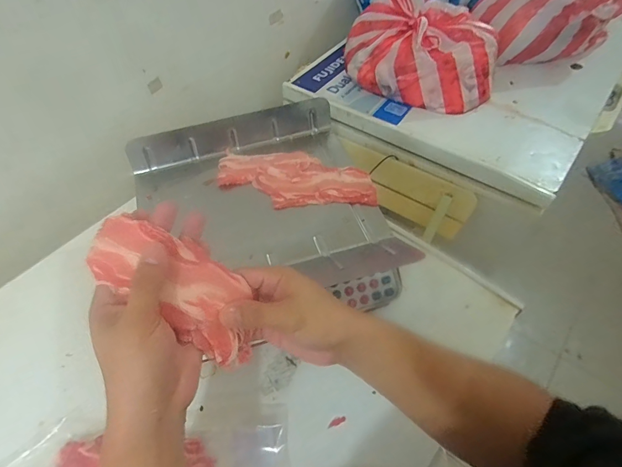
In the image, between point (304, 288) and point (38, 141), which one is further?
point (38, 141)

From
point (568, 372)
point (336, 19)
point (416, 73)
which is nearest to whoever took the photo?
point (416, 73)

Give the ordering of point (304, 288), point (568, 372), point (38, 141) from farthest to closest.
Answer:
point (568, 372) > point (38, 141) > point (304, 288)

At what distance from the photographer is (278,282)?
1.133 ft

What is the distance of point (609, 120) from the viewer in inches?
34.24

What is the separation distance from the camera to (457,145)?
2.626ft

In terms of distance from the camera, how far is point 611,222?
1.886 metres

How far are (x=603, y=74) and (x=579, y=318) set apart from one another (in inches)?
43.81

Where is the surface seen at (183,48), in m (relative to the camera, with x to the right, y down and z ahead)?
(-0.268, -0.388, 0.753)

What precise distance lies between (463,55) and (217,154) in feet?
1.851

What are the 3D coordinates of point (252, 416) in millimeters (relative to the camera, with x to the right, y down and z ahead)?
(-76, 236, 472)

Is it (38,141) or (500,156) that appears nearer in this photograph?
(38,141)

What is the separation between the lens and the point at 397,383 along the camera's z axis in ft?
1.213

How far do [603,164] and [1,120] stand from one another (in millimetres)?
2479

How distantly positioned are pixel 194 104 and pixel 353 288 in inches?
22.61

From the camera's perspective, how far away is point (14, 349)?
1.685 ft

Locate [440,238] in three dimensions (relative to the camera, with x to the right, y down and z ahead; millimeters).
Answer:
(288, 12, 873)

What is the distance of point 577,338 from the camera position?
5.377ft

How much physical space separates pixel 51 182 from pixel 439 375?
75.3 cm

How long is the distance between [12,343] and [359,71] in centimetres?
85.0

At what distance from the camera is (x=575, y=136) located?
2.759ft

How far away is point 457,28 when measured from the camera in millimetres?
822

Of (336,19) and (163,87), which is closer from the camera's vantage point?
(163,87)
